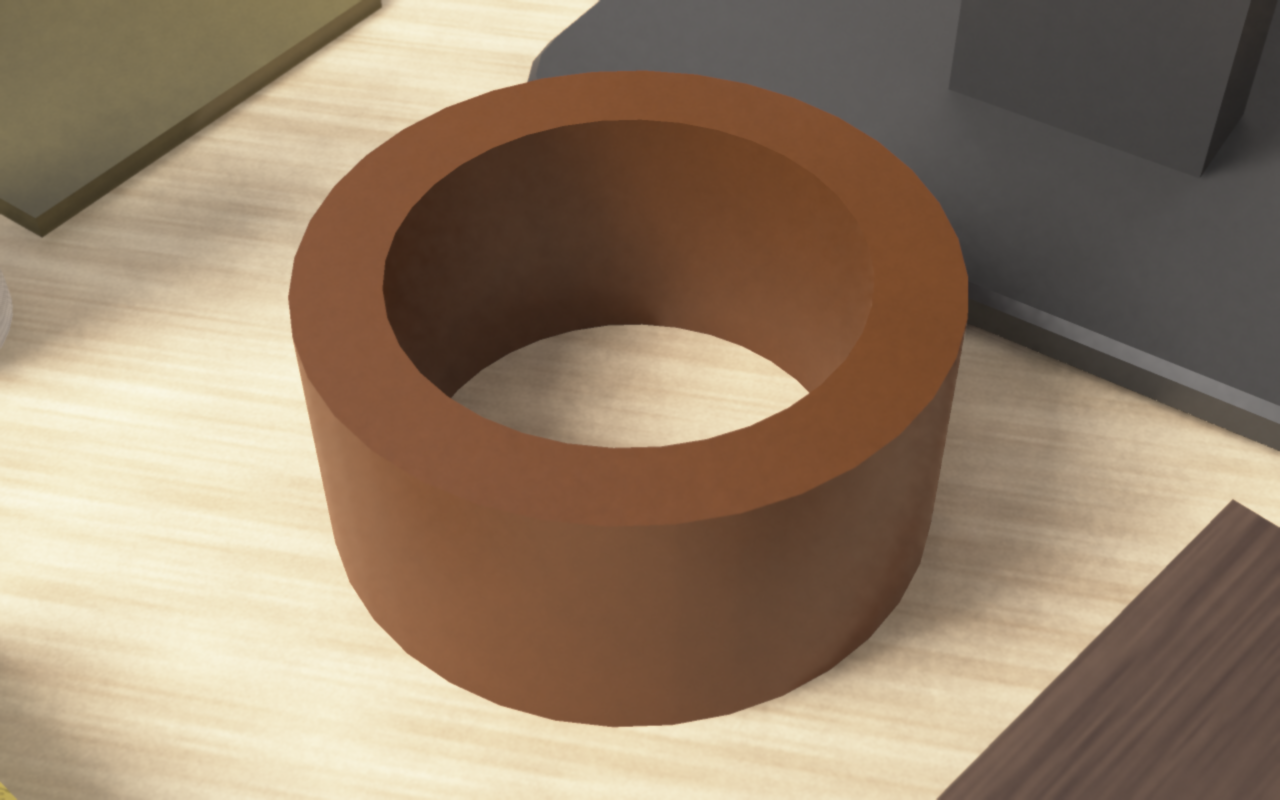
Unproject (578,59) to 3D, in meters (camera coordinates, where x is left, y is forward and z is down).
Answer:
(0.013, 0.371, -0.073)

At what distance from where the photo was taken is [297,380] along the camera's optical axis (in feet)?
1.045

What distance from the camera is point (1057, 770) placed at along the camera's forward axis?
18.9 cm

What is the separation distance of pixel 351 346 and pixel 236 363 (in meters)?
0.074

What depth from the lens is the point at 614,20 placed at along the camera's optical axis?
1.251ft

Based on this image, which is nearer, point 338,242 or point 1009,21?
point 338,242

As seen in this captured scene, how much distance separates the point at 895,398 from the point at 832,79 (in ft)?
0.446

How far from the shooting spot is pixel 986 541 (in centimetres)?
29.1

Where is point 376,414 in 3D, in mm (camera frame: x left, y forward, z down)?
(38, 246, 2)

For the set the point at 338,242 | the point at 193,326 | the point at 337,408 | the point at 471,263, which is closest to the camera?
the point at 337,408

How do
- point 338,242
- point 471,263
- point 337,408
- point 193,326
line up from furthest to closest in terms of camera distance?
point 193,326
point 471,263
point 338,242
point 337,408

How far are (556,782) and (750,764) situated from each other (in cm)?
2.9

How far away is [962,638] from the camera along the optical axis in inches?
10.90

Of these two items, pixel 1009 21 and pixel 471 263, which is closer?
pixel 471 263

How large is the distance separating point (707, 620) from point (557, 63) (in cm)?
16.2

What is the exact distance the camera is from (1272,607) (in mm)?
204

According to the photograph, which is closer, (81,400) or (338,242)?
(338,242)

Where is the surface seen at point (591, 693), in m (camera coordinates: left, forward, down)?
(0.007, 0.260, 0.044)

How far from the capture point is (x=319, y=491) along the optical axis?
299mm

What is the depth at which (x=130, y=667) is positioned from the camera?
0.898 feet

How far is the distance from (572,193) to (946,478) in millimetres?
82

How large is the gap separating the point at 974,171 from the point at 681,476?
0.441 feet

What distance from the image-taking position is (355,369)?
252 mm
